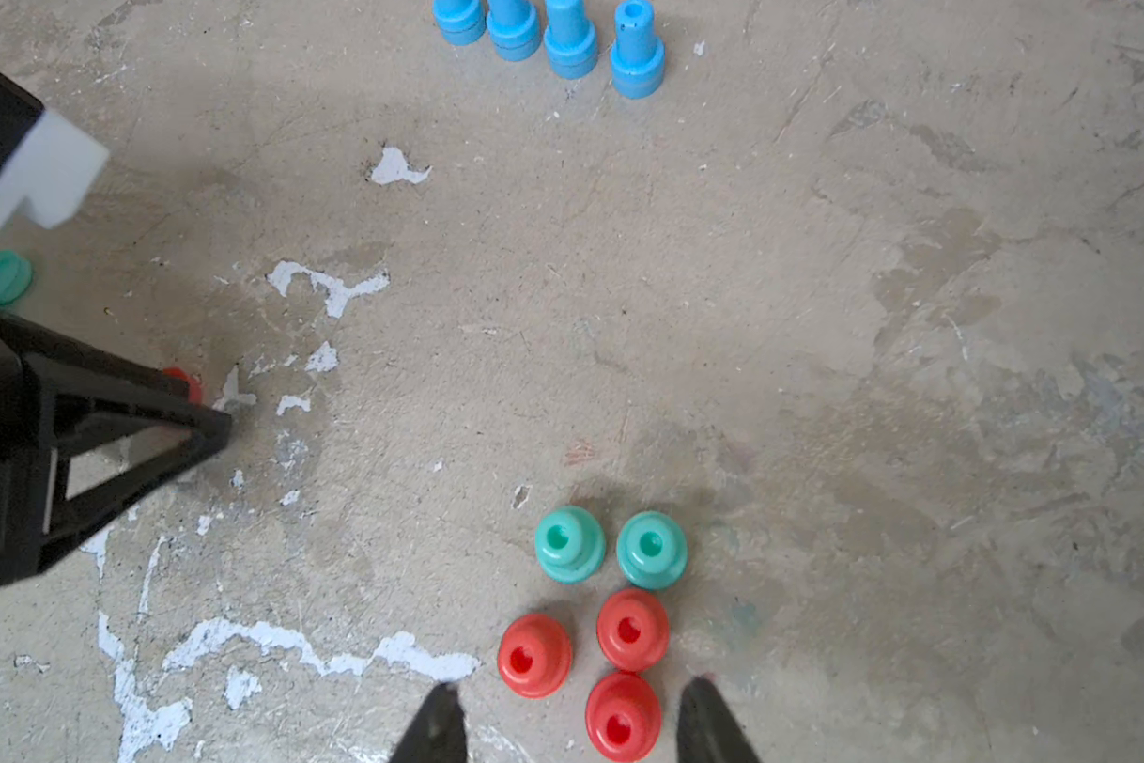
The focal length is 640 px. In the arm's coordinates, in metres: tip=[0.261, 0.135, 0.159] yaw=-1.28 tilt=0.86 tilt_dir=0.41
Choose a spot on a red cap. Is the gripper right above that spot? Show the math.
Red cap: at (622, 700)
Going straight down, the gripper lands at: (619, 674)
Offset right in the image ≈ 0.001 m
Offset up in the image ≈ -0.007 m
Image right, in the arm's axes = (cos(yaw), sin(yaw)) = (cos(-1.28), sin(-1.28)) = (0.287, -0.958)
Image up, in the arm's axes = (-sin(yaw), cos(yaw)) = (0.958, 0.287)
Move = offset right * image right + offset up * image up = 0.001 * (0.287, -0.958) + (-0.007) * (0.958, 0.287) = (-0.006, -0.003) m
Target = tip + move = (0.261, 0.135) + (-0.006, -0.003) = (0.255, 0.132) m
Length of the move = sqrt((-0.006)^2 + (-0.003)^2) = 0.007 m
Lined up (within 0.02 m)? 0.007 < 0.02, so yes
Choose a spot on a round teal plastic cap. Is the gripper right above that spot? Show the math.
Round teal plastic cap: at (654, 543)
Going straight down, the gripper lands at: (619, 674)
Offset right in the image ≈ 0.014 m
Offset up in the image ≈ 0.039 m
Image right, in the arm's axes = (cos(yaw), sin(yaw)) = (cos(-1.28), sin(-1.28)) = (0.287, -0.958)
Image up, in the arm's axes = (-sin(yaw), cos(yaw)) = (0.958, 0.287)
Move = offset right * image right + offset up * image up = 0.014 * (0.287, -0.958) + 0.039 * (0.958, 0.287) = (0.041, -0.002) m
Target = tip + move = (0.261, 0.135) + (0.041, -0.002) = (0.302, 0.133) m
Length of the move = sqrt(0.041^2 + (-0.002)^2) = 0.041 m
Lined up (within 0.02 m)? 0.041 >= 0.02, so no
